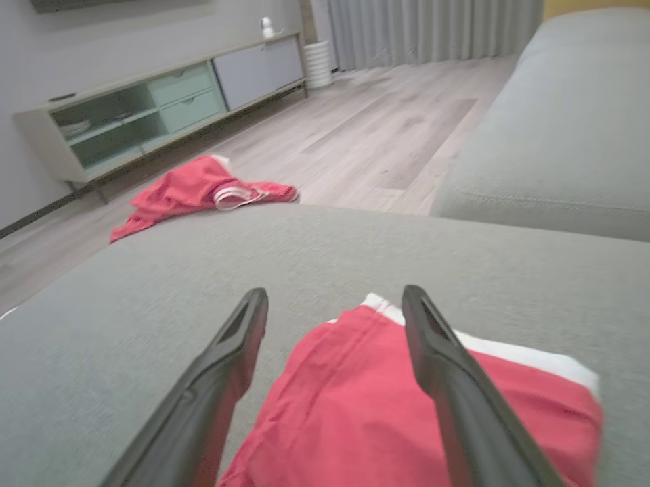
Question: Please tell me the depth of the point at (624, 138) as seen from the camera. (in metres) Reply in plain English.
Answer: The depth of the point at (624, 138) is 0.487 m.

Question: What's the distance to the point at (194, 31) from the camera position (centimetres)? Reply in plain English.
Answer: In camera coordinates, the point at (194, 31) has a depth of 239.7 cm.

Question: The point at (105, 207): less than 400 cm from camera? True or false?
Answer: True

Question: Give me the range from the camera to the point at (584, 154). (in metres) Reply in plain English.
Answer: The z-distance from the camera to the point at (584, 154) is 0.481 m.

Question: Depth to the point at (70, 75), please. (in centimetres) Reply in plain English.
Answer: The point at (70, 75) has a depth from the camera of 185.1 cm.

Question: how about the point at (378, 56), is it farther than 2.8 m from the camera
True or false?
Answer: True

